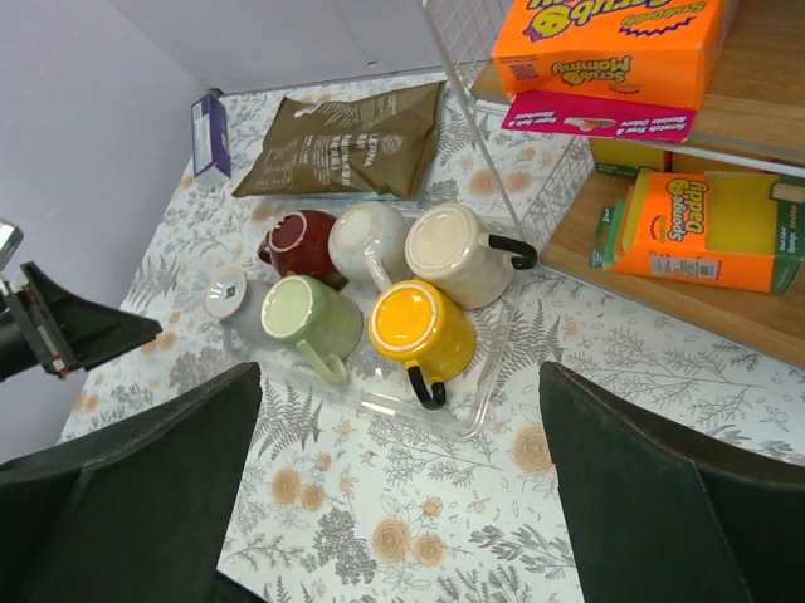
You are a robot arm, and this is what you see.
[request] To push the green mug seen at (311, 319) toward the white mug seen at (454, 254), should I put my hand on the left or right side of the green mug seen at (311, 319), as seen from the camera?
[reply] left
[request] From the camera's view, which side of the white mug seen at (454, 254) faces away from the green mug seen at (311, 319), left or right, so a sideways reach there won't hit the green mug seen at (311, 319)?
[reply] right
